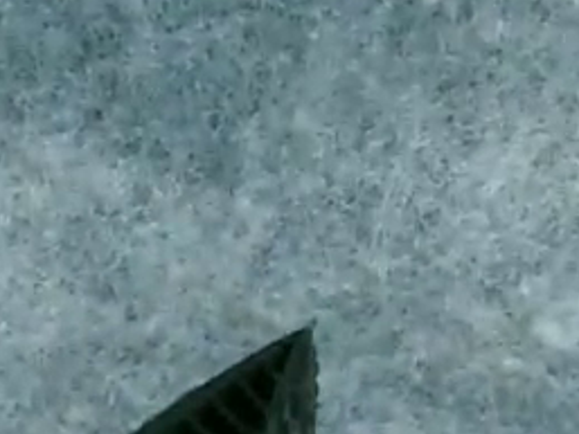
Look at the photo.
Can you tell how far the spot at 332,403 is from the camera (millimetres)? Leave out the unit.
178
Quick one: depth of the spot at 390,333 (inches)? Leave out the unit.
6.9
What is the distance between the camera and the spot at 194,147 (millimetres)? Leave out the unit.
189
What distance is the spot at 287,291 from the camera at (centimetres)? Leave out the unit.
18.1
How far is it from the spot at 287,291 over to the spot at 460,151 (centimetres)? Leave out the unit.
3.9
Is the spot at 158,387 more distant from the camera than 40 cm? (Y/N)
N
